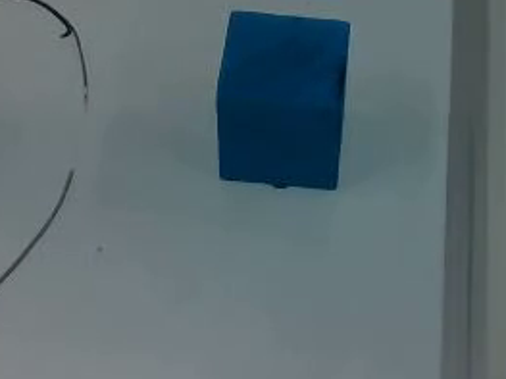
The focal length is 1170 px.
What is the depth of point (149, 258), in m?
0.454
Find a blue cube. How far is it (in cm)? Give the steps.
Pixel: (283, 99)
Opposite edges: (272, 185), (289, 16)
Apparent size = sqrt((289 - 272)**2 + (185 - 16)**2) = 170 px
Actual size ~ 6.8 cm
Depth = focal length * actual size / apparent size = 1170 * 6.8 / 170 = 46.8 cm
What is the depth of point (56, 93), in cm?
51.0
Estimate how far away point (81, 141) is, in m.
0.492
